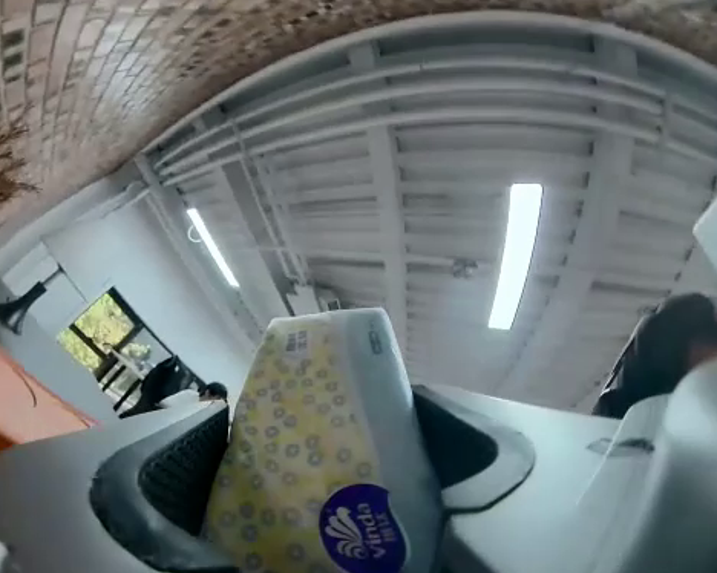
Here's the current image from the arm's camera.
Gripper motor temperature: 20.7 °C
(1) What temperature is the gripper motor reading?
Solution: The gripper motor is reading 20.7 °C.
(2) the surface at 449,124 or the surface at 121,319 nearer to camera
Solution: The surface at 449,124.
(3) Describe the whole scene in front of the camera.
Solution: A gripper with dark, padded-looking jaws is around a yellow and white patterned pack with a purple Vinda logo, seen from a low angle. Above is a pale ceiling with beams, pipes and lit strip lights, with brickwork along the top of the view. A window with greenery outside is on the left, and part of a person in dark clothing is at the right.
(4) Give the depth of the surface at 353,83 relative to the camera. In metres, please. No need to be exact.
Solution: About 1.0m.
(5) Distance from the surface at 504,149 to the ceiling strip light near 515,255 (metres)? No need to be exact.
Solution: About 0.7m.
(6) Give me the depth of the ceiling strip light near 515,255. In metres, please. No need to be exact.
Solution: About 1.4m.
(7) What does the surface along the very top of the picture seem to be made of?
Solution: Brick
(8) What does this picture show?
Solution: A wide-angle view from a gripper shows a yellow and white Vinda pack between its jaws in a room with a pale beamed ceiling.
